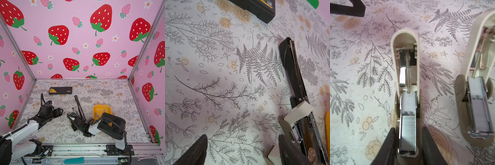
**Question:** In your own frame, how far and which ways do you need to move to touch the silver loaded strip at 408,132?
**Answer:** Right by 0.0cm / up by 1.3cm / back by 0.9cm.

